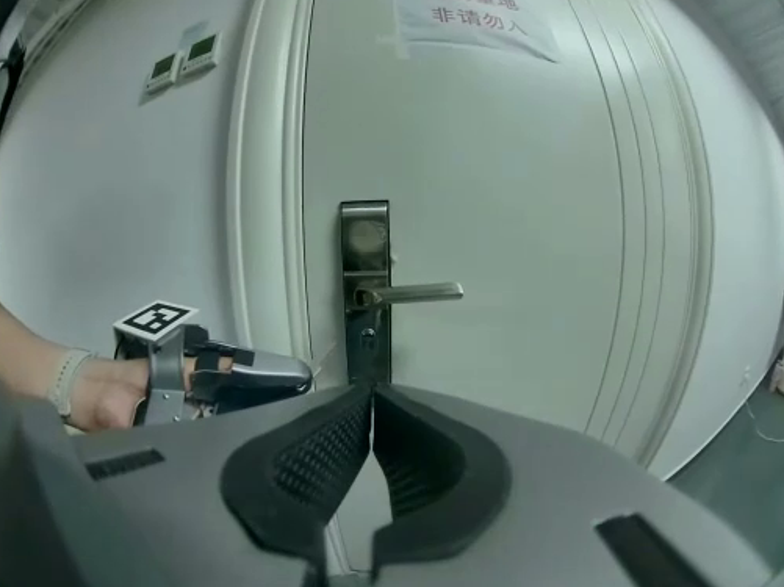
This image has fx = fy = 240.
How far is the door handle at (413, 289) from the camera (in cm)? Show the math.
Actual size ≈ 16.4 cm
Opposite edges: (342, 293), (461, 288)
Size in the image = √((461 − 342)² + (293 − 288)²) = 119 px
Distance = focal length × actual size / size in the image = 240 × 16.4 / 119 = 33.1 cm
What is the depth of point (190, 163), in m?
0.335
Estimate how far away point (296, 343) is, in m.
0.359
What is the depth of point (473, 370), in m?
0.351
